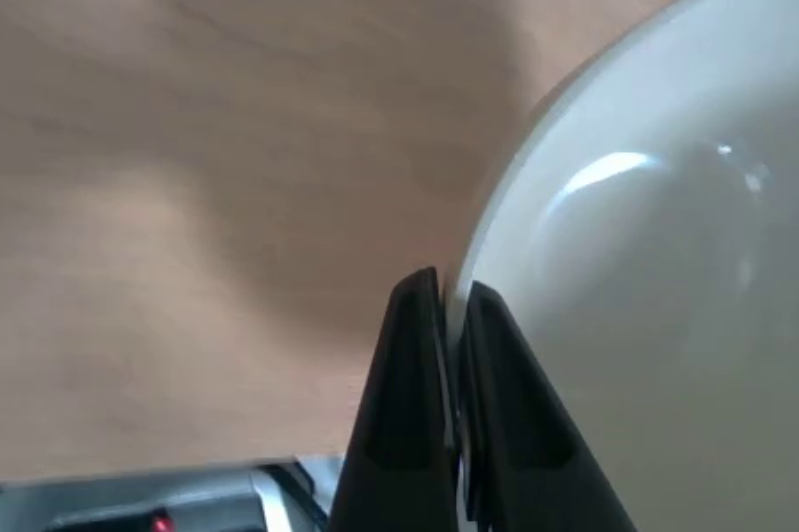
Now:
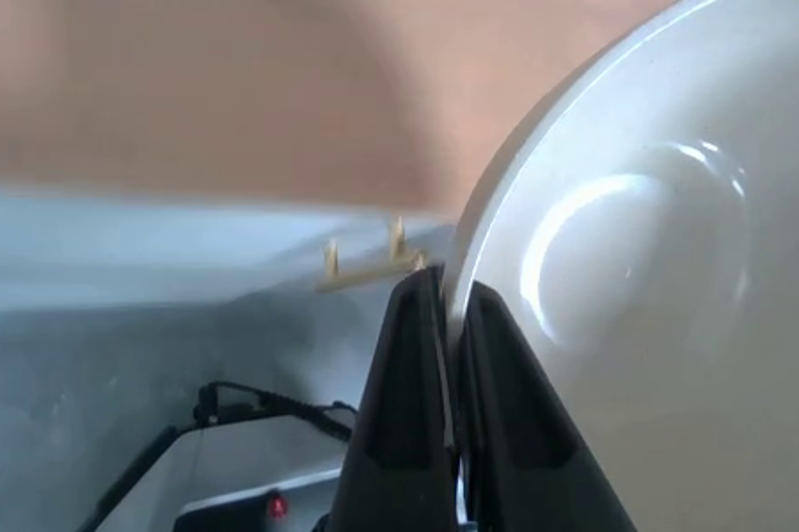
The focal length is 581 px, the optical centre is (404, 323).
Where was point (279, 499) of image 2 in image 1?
[164, 517]
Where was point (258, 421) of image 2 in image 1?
hidden
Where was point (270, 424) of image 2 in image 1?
hidden
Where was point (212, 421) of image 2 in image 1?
hidden
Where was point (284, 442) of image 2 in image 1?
hidden
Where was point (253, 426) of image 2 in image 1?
hidden
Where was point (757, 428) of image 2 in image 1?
out of view
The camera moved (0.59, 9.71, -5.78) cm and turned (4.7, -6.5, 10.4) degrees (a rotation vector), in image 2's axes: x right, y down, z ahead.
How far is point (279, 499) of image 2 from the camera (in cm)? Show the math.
Same point in image 1: (164, 517)
Lens distortion: small
With the camera's turn undone = (164, 517) rotated by (-4.7, 6.5, -10.4) degrees = (274, 598)
Shift in y = 598 − 499 = 99 px
Pixels from centre = 598 − 323 = 275 px
Depth = (focal length × move down − pixels from centre × move ahead) / shift = (581 × 9.71 − 275 × (-5.78)) / 99 = (5641.51 − (-1589.5)) / 99 = 7231.01 / 99 = 73.0 cm
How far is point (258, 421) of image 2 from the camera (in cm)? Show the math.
Same point in image 1: hidden, so can't triangulate
Depth ≈ 73.8 cm
